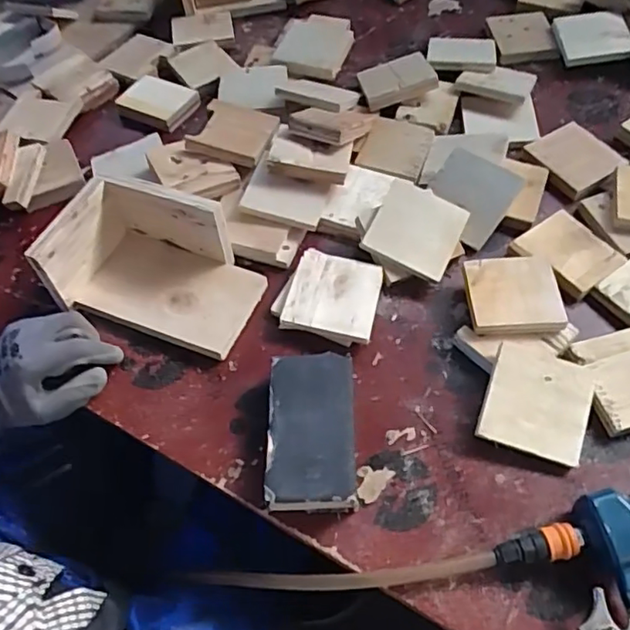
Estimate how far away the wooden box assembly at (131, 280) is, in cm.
60.4
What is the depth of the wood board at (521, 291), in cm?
59.5
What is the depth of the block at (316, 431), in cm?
53.5
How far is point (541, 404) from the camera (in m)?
0.533
